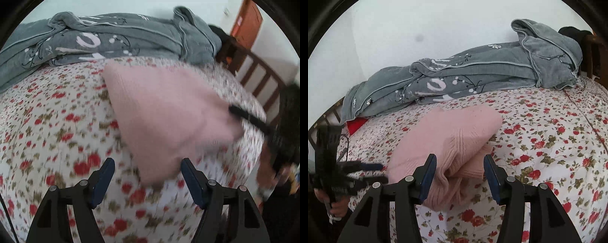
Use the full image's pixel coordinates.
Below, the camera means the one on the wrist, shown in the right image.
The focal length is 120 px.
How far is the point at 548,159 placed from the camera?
0.145 meters

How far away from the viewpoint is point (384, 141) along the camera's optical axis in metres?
0.382

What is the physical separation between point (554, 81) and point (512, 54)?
0.219 metres

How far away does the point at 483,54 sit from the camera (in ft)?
1.541

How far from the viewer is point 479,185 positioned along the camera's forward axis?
156 millimetres

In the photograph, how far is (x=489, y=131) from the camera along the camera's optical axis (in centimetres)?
17.7

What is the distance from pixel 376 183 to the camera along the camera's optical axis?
6.3 cm

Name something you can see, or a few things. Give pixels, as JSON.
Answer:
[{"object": "pink ribbed knit garment", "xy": [450, 142]}]

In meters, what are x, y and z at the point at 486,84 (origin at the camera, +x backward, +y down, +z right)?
(-0.475, -0.189, 0.115)

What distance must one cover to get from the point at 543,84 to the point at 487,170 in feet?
1.595

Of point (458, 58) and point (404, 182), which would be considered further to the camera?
point (458, 58)

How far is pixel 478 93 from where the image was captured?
48.8cm

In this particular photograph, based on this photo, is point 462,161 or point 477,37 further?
point 477,37

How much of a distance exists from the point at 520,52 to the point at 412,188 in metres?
0.584

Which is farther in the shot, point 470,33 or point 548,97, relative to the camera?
point 470,33

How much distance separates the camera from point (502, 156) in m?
0.189

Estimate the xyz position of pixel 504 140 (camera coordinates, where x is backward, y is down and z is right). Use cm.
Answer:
(-22.3, 2.6, 9.1)

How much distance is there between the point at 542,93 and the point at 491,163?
0.430 metres
